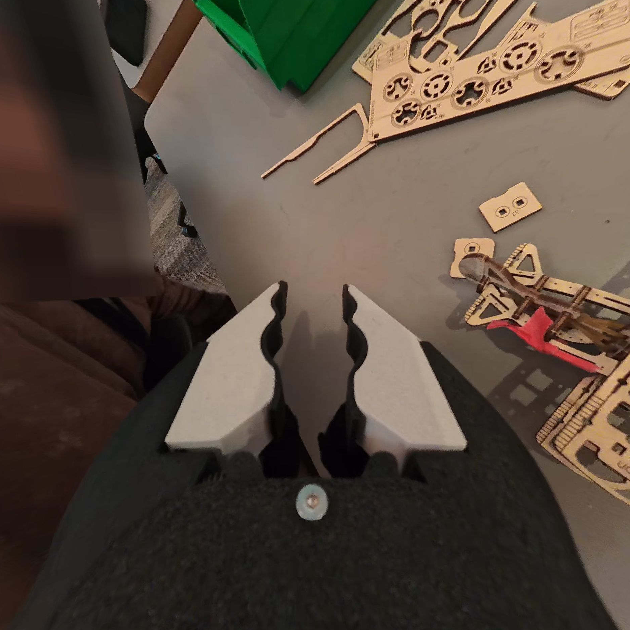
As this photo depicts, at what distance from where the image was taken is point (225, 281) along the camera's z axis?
0.328 metres

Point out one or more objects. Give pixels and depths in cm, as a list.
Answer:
- grey table (309,218): 27.7 cm
- green bin (291,32): 24.4 cm
- partly built wooden model (558,322): 13.7 cm
- forked wooden strip (363,121): 25.4 cm

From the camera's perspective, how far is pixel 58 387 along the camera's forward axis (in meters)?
0.212

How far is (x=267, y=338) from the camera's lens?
0.098 metres

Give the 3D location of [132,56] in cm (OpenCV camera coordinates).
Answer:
(-30.3, -43.0, 45.5)

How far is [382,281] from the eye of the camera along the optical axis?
231mm

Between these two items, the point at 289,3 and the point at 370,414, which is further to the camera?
the point at 289,3

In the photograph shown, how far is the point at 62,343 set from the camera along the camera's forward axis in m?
0.229

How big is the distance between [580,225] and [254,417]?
0.735 ft

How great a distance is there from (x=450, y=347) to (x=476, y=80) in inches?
7.96

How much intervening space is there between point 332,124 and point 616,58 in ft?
0.658

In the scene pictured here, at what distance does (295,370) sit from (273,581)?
223mm

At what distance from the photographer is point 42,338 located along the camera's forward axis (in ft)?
0.719

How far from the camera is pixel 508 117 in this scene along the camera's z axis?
0.197 m

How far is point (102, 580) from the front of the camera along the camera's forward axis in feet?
0.135

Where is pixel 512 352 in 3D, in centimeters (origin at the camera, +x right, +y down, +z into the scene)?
(13.2, 2.5, 18.0)

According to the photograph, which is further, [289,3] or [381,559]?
[289,3]

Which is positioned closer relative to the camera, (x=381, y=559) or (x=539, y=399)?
(x=381, y=559)
